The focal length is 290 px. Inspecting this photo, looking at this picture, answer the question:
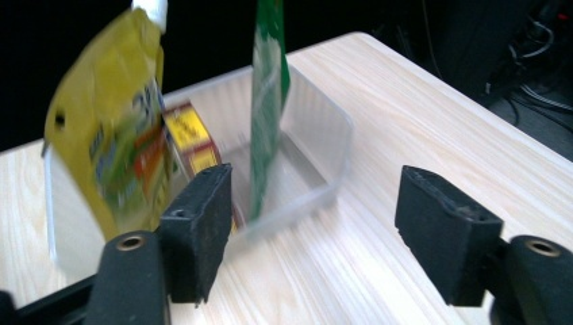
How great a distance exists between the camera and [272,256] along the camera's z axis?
27.2cm

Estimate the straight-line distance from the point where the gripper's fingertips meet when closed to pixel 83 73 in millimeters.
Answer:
109

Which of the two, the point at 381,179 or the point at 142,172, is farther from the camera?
the point at 381,179

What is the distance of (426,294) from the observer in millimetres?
245

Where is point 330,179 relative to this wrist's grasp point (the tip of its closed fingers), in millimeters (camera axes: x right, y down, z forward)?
(40, 12, 212)

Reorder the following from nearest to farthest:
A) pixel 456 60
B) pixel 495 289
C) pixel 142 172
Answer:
pixel 495 289, pixel 142 172, pixel 456 60

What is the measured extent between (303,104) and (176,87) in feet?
2.103

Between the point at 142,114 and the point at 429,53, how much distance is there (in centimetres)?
137.5

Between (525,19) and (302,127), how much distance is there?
1.049m

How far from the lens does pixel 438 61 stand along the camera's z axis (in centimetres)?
124.3

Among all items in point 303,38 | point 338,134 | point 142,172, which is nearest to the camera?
point 142,172

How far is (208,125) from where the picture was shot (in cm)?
32.1

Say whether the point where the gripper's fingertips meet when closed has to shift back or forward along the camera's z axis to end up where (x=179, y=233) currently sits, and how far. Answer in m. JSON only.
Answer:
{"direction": "back", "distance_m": 0.046}

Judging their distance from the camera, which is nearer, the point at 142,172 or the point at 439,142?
the point at 142,172

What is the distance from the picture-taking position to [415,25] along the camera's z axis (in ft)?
4.155

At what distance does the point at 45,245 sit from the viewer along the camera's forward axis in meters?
0.289

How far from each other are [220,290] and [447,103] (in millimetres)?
366

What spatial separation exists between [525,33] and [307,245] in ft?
4.592

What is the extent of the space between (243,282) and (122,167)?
0.150 m

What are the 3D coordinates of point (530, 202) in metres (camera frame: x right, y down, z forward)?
(0.248, 0.041, 0.296)

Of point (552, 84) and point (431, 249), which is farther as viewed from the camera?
point (552, 84)

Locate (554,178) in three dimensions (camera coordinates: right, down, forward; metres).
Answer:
(0.289, 0.017, 0.314)

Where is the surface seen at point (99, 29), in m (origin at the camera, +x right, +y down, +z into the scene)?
(-0.433, -0.309, 0.676)

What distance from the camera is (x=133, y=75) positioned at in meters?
0.165

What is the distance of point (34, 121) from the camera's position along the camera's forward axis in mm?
753

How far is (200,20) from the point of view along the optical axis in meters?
0.763

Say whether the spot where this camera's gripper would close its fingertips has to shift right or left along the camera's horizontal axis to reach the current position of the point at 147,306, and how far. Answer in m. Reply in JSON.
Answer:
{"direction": "left", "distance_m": 0.031}
